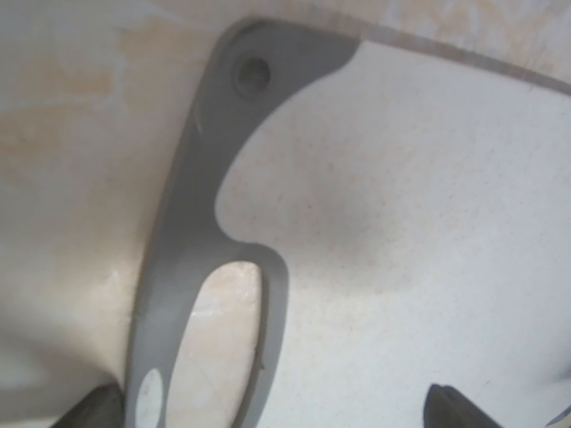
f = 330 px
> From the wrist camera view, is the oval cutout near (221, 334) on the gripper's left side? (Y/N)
Y
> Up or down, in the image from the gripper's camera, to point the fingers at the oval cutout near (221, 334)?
Up
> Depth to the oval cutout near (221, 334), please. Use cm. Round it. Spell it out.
Nine centimetres
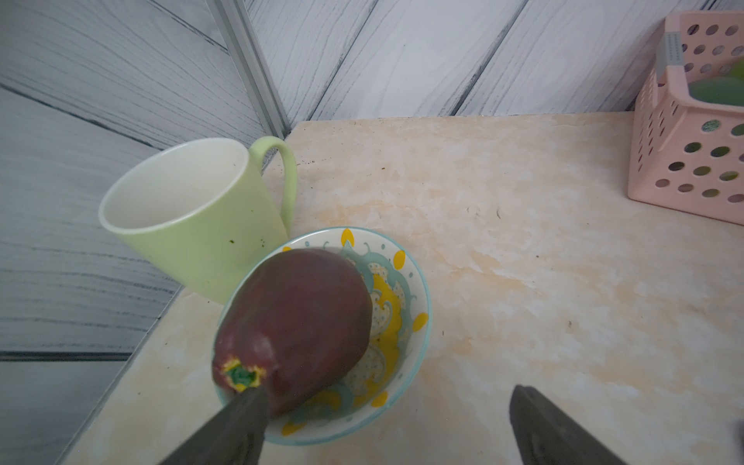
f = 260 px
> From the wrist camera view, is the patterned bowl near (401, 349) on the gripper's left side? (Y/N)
N
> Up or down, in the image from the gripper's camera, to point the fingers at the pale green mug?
Up
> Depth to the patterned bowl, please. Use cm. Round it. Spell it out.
Fifteen centimetres
